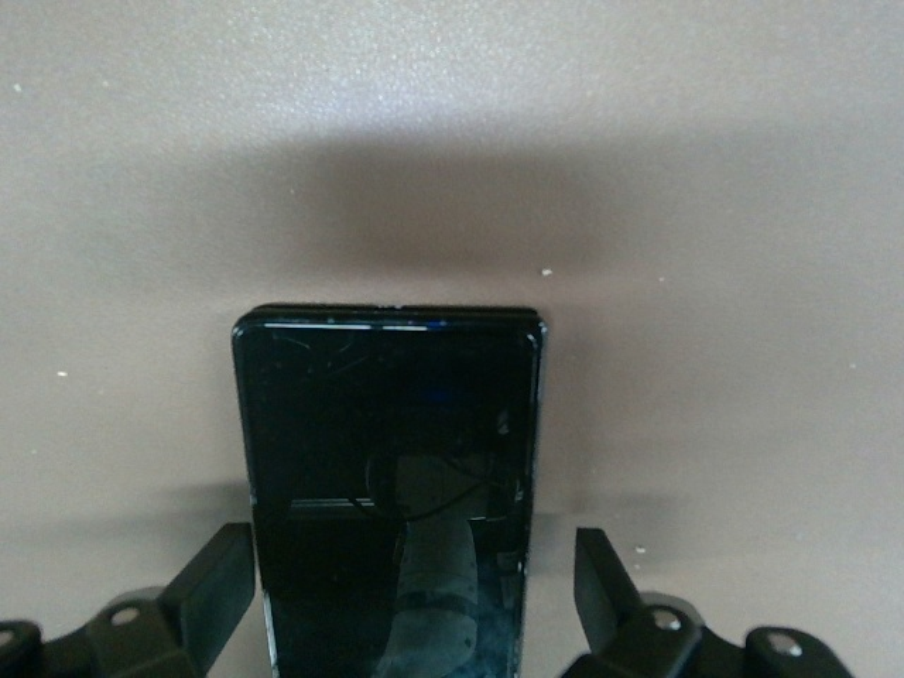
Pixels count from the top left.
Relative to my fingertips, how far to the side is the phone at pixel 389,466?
0.6 centimeters to the left.
